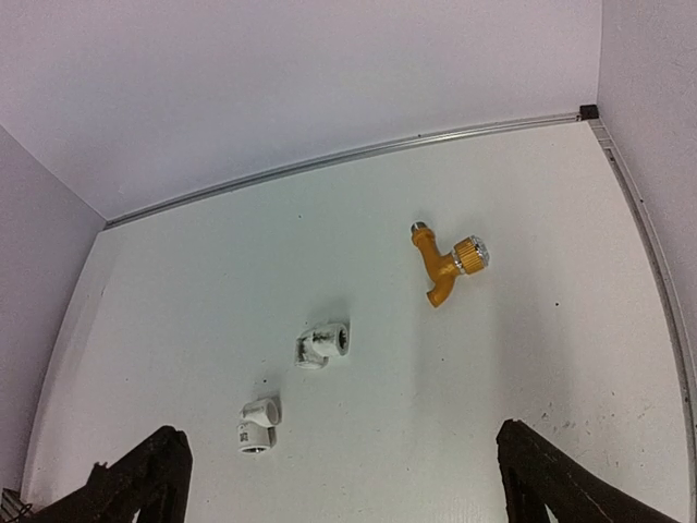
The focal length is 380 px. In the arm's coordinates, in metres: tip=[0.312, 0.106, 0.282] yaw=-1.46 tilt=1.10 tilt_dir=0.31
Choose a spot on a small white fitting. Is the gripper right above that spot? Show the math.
Small white fitting: at (325, 342)
Where the gripper would land: (452, 470)
Gap right in the image ~ -0.118 m
Gap up in the image ~ 0.145 m
Image right, in the arm's axes = (cos(yaw), sin(yaw)) = (cos(-1.46), sin(-1.46)) = (0.111, -0.994)
Image up, in the arm's axes = (-sin(yaw), cos(yaw)) = (0.994, 0.111)
Move = gap right * image right + gap up * image up = -0.118 * (0.111, -0.994) + 0.145 * (0.994, 0.111) = (0.131, 0.133) m
Target = tip + move = (0.312, 0.106) + (0.131, 0.133) = (0.443, 0.239) m
Distance to move = sqrt(0.131**2 + 0.133**2) = 0.187 m
Lined up (within 0.02 m)? 0.187 >= 0.02, so no
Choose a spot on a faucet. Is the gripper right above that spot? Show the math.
Faucet: at (468, 256)
Where the gripper would land: (452, 470)
Gap right in the image ~ 0.050 m
Gap up in the image ~ 0.215 m
Image right, in the arm's axes = (cos(yaw), sin(yaw)) = (cos(-1.46), sin(-1.46)) = (0.111, -0.994)
Image up, in the arm's axes = (-sin(yaw), cos(yaw)) = (0.994, 0.111)
Move = gap right * image right + gap up * image up = 0.050 * (0.111, -0.994) + 0.215 * (0.994, 0.111) = (0.219, -0.026) m
Target = tip + move = (0.312, 0.106) + (0.219, -0.026) = (0.531, 0.080) m
Distance to move = sqrt(0.219**2 + (-0.026)**2) = 0.221 m
Lined up (within 0.02 m)? 0.221 >= 0.02, so no
